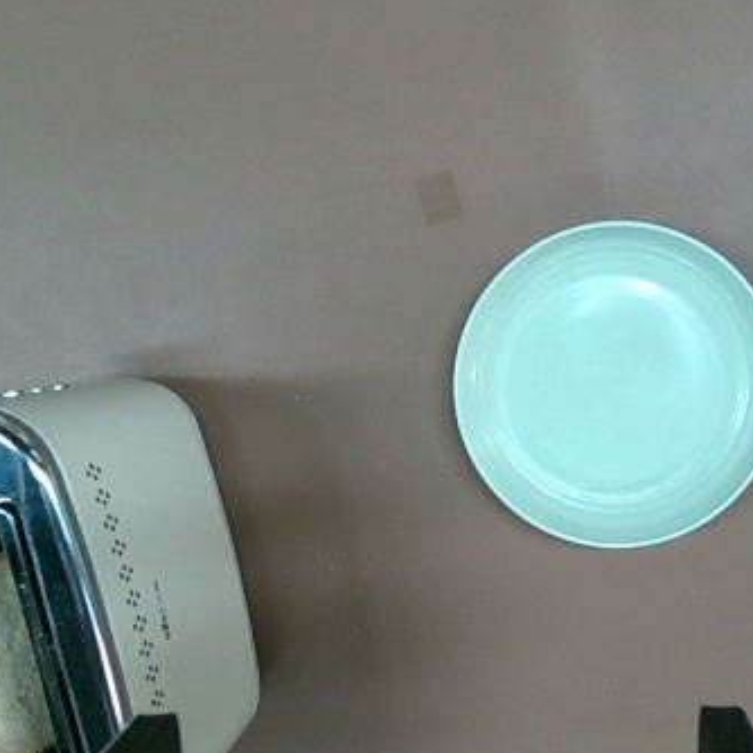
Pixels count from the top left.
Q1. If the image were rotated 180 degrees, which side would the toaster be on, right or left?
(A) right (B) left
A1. A

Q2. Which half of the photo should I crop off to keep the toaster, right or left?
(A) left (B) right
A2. B

